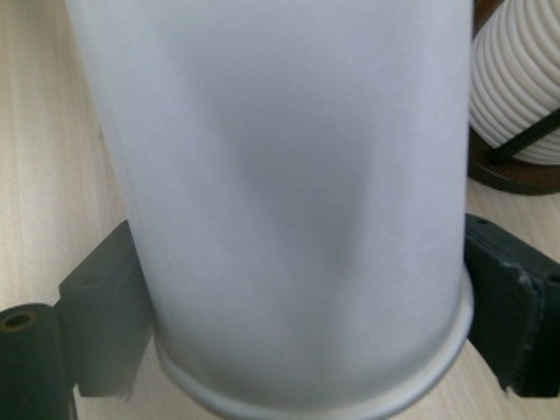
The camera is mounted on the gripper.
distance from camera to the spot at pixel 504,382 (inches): 3.0
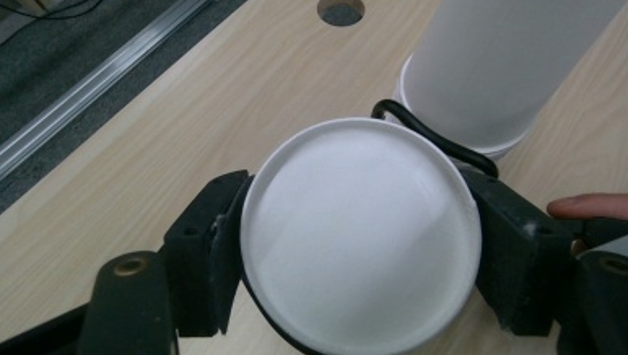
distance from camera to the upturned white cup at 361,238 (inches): 3.2
